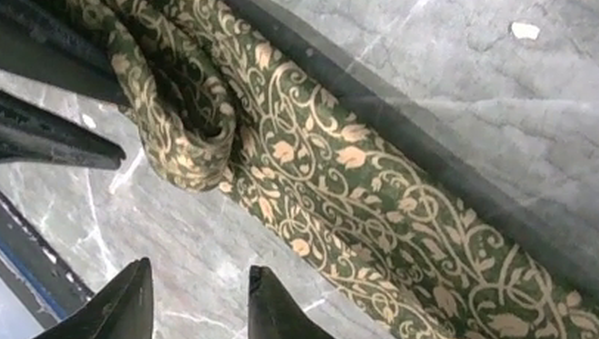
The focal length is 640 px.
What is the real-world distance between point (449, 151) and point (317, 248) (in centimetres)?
5.0

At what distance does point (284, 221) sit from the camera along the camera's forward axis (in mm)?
173

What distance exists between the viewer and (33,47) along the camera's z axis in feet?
0.505

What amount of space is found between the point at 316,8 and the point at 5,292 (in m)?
0.440

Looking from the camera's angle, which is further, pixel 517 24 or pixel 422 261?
pixel 422 261

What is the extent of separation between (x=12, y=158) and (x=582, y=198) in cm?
13.8

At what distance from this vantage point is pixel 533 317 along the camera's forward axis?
0.124 metres

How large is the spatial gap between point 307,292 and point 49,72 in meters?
0.097

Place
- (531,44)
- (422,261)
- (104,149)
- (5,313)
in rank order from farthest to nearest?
(5,313)
(104,149)
(422,261)
(531,44)

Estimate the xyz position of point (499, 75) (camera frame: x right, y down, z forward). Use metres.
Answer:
(0.034, -0.016, 0.117)

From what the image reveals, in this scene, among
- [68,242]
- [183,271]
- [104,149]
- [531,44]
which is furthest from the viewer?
[68,242]

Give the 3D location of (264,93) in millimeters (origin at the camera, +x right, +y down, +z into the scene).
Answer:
(-8, -17, 146)

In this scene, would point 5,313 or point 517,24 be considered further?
point 5,313

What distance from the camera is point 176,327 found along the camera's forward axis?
27.9 cm

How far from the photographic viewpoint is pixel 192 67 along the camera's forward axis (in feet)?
0.515

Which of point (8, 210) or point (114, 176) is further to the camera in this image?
point (8, 210)

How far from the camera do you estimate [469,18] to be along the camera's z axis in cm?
11.5

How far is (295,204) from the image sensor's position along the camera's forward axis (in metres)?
0.163

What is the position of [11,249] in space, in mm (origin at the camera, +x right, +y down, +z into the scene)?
(-196, 54, 413)

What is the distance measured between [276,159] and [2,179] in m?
0.263

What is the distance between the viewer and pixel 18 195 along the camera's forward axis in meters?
0.345

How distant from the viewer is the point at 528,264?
0.408ft
